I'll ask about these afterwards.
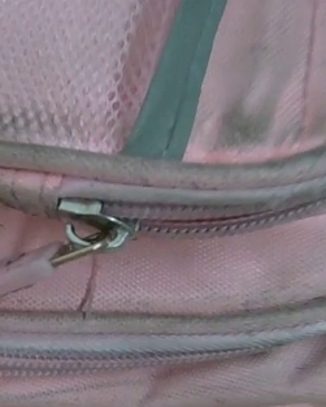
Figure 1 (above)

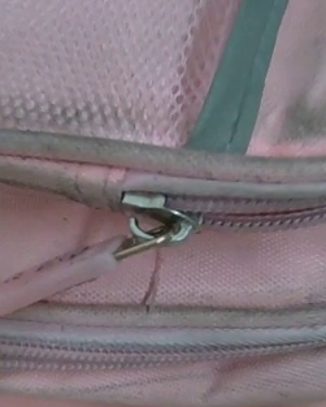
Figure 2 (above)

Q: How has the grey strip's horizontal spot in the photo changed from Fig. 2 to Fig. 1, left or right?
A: left
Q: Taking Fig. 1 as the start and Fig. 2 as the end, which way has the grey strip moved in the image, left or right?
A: right
